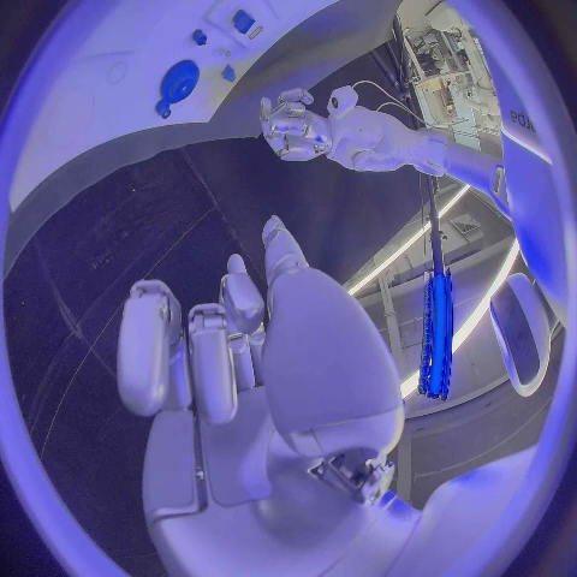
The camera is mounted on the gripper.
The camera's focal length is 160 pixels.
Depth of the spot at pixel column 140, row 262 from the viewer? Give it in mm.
548 mm

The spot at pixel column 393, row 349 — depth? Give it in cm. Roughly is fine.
178 cm

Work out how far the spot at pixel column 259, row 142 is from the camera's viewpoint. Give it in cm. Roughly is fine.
79 cm

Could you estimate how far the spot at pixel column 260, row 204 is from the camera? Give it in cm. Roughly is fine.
97 cm

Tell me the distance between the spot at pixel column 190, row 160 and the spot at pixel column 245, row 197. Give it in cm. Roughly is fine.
41 cm

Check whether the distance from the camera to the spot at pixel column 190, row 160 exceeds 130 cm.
No

